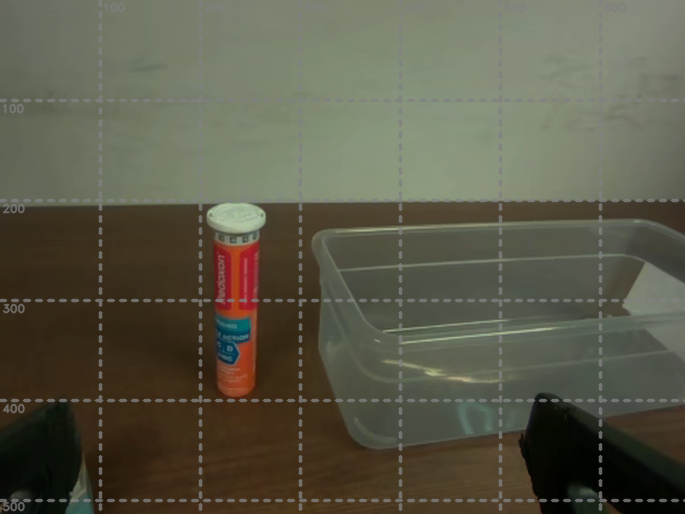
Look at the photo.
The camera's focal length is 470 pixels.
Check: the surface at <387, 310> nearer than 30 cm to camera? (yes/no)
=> no
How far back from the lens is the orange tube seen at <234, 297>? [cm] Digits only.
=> 28.4
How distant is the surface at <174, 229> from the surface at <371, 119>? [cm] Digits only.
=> 29.3
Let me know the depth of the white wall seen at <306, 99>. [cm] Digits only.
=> 58.5
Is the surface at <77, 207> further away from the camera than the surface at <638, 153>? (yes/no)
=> no
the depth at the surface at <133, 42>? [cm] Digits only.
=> 50.2
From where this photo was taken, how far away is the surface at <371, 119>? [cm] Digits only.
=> 62.1
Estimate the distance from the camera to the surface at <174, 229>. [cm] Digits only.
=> 53.5
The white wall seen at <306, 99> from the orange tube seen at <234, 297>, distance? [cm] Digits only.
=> 37.6
